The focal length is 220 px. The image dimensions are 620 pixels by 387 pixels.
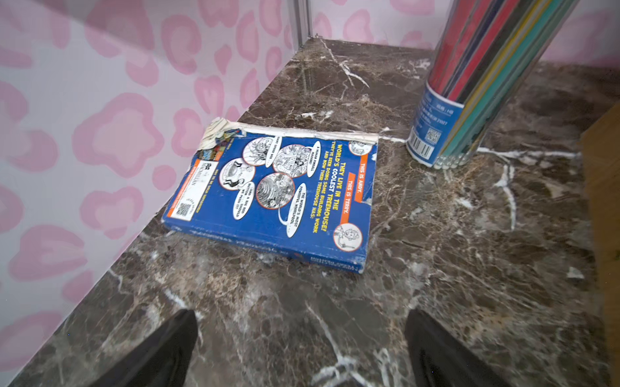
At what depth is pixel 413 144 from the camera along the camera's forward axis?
0.240m

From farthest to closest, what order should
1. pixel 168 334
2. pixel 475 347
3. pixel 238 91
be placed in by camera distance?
pixel 238 91
pixel 475 347
pixel 168 334

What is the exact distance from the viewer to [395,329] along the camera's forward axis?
6.67 inches

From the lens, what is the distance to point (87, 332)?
185mm

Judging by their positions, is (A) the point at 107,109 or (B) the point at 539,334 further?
(A) the point at 107,109

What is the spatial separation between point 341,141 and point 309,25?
0.332 metres

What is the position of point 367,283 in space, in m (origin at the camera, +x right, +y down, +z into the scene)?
(0.048, 0.070, 0.188)

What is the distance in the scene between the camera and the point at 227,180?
8.93 inches

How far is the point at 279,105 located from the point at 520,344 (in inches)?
13.19

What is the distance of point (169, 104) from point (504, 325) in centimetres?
39.4

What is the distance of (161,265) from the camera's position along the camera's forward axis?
213 mm

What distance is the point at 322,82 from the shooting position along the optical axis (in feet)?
1.145

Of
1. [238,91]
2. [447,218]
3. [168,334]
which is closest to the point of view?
[168,334]

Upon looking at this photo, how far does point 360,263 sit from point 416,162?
134mm

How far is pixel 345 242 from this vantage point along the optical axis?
183 millimetres

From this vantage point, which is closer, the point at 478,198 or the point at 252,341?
the point at 252,341

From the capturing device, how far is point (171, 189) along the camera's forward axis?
0.314 meters

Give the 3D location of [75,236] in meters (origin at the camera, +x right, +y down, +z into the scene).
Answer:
(-0.254, 0.044, 0.229)

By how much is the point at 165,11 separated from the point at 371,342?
37.3cm

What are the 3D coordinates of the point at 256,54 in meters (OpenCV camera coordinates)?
(-0.093, -0.225, 0.381)

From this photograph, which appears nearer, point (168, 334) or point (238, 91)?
point (168, 334)

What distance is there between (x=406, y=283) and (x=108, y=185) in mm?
326

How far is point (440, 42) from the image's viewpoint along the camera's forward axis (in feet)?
0.575
